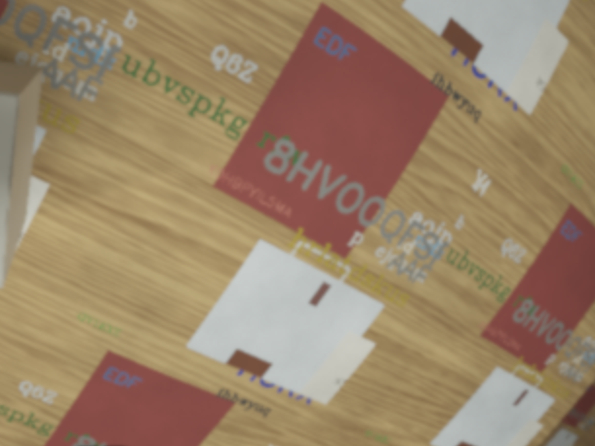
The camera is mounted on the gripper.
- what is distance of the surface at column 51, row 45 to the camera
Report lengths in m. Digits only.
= 0.191
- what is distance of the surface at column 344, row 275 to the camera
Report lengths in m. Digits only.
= 0.267
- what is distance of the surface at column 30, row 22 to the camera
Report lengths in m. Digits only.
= 0.185
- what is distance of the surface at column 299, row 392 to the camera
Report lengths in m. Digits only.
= 0.288
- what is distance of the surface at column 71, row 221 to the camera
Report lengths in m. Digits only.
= 0.219
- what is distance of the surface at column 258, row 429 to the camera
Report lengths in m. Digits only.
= 0.292
